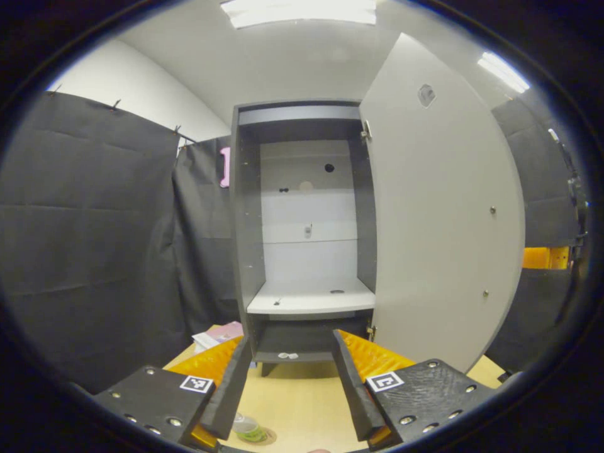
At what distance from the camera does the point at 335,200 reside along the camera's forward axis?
0.784 metres

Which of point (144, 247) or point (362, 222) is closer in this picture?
point (362, 222)

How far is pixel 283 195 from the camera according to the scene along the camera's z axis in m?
0.784

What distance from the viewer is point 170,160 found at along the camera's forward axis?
1.078m

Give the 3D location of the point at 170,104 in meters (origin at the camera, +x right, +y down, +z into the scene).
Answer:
(-1.215, -1.343, 1.261)

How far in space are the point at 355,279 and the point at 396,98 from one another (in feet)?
2.273

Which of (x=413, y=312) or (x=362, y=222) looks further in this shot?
(x=362, y=222)

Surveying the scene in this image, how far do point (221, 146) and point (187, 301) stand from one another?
116.5 cm

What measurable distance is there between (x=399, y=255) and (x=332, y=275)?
0.449m

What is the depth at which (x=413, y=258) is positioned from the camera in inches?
12.94

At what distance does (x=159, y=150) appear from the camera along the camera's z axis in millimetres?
975

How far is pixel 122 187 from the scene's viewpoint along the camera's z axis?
72.2 centimetres

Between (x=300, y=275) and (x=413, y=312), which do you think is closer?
(x=413, y=312)

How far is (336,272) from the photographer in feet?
2.599

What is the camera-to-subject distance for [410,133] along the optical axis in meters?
0.291

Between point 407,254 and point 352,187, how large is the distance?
49.3 cm

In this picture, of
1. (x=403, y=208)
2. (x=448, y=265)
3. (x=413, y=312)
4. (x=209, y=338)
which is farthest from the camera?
(x=209, y=338)

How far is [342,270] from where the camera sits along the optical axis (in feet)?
2.598

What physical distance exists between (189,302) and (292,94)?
2585 mm

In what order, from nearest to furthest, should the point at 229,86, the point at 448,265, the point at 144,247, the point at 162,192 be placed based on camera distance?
the point at 448,265
the point at 144,247
the point at 162,192
the point at 229,86

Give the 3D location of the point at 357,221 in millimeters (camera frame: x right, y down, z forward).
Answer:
(219, -24, 779)

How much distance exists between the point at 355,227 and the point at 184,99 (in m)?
2.216

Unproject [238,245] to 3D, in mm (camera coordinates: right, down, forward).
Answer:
(-162, 55, 490)
